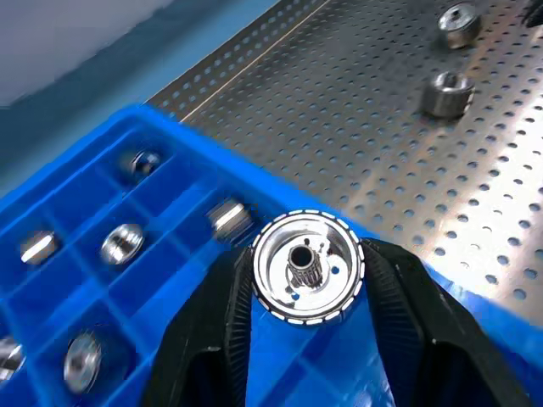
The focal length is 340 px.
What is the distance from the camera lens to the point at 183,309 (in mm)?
73

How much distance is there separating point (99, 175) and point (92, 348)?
148 millimetres

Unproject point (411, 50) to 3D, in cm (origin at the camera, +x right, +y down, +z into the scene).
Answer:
(16.0, -18.0, 38.1)

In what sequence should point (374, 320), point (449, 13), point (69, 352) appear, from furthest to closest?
point (449, 13)
point (69, 352)
point (374, 320)

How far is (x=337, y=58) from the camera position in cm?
41.2

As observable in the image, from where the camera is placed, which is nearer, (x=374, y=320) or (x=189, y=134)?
(x=374, y=320)

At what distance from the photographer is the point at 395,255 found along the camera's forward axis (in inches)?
3.37

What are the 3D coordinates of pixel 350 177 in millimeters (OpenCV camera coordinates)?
(69, -25, 292)

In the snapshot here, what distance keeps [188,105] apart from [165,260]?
258 mm

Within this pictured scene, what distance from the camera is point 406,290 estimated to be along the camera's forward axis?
73 mm

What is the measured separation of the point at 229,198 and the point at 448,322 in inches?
7.53

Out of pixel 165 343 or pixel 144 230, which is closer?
pixel 165 343

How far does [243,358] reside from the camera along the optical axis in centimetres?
7.7

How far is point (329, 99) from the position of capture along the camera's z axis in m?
0.368

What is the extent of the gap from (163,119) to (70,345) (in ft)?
0.552

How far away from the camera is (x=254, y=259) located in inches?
4.03

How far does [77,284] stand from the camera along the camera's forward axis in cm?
25.3

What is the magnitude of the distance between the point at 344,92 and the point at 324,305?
0.319 meters

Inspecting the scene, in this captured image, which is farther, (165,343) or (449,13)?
(449,13)

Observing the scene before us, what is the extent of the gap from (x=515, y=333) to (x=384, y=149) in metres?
0.207

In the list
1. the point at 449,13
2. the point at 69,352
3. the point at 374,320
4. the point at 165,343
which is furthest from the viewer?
the point at 449,13

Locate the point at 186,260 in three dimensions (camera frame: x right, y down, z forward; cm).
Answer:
(-6.4, 4.1, 25.1)

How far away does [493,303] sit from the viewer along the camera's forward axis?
128 millimetres
